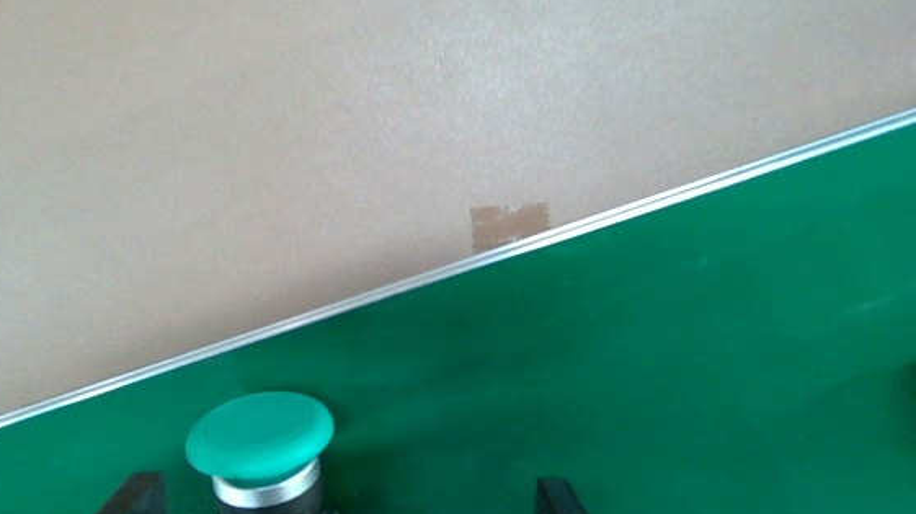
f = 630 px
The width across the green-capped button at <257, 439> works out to 39 millimeters.
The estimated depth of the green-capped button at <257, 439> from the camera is 165 millimeters.
